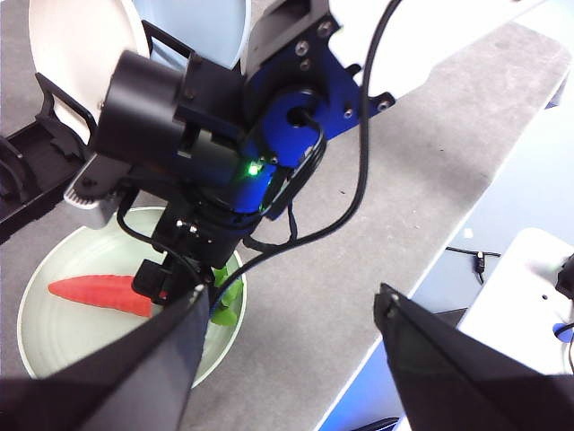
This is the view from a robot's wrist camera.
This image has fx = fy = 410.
From this vantage point, how far off is the cream plate @ x=81, y=45? (Unit: metres) Round it. 0.46 m.
1 m — is the spot at pixel x=507, y=97 closer than that to the camera? (yes/no) Yes.
Could you estimate how far the spot at pixel x=317, y=28 is from the camera? (Unit: metres) Round it. 0.18 m.
Say how far the spot at pixel x=317, y=28 is from the cream plate @ x=81, y=45. (Unit: metres) Round it. 0.39 m.
How far is the spot at pixel x=495, y=24 from where the picture was taken? (Unit: metres) Round it. 0.19 m.
Find the distance between the spot at pixel x=9, y=88 and the camera. (Unit: metres) Round it. 0.56 m.
Is the separation between the spot at pixel x=392, y=121 and the camera under 1.1 m? (yes/no) Yes.
How much extra distance from the camera does the spot at pixel x=521, y=128 have compared with the spot at pixel x=91, y=268? (Unit: metres) Round it. 0.15 m.
